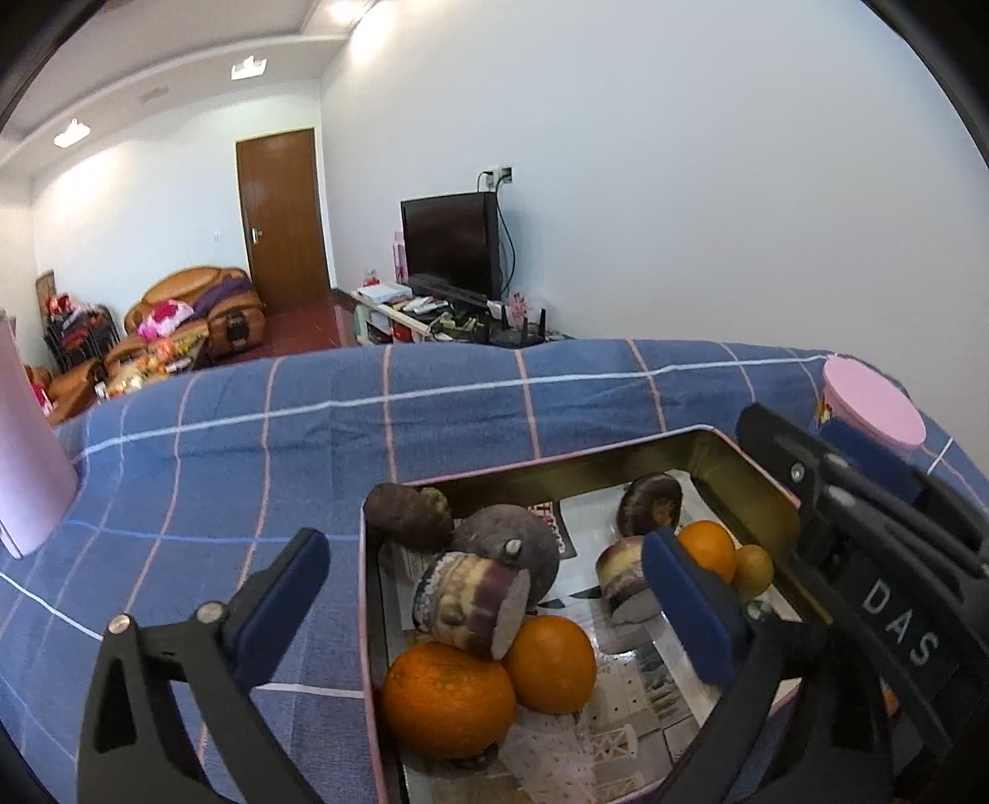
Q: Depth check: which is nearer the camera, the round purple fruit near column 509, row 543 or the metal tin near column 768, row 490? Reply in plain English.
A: In this photo, of the round purple fruit near column 509, row 543 and the metal tin near column 768, row 490, the one closer to the camera is the round purple fruit.
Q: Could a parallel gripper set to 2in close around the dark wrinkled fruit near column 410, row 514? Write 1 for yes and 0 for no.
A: 1
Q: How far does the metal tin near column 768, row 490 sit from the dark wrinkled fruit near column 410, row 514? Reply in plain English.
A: Between the dark wrinkled fruit near column 410, row 514 and the metal tin near column 768, row 490, the distance is 7.0in.
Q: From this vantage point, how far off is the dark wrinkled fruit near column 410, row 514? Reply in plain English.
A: From the viewpoint of this photo, the dark wrinkled fruit near column 410, row 514 is 5.8in away.
